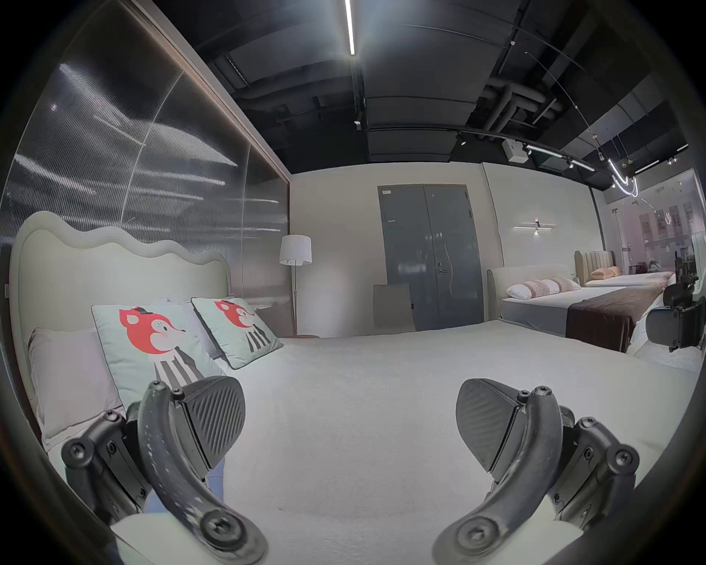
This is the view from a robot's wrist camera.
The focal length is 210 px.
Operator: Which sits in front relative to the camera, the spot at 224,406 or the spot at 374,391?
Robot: the spot at 224,406
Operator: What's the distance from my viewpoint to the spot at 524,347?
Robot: approx. 0.649 m
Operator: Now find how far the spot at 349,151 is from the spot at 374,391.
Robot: approx. 3.448 m
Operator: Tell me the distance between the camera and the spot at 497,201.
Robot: approx. 2.741 m
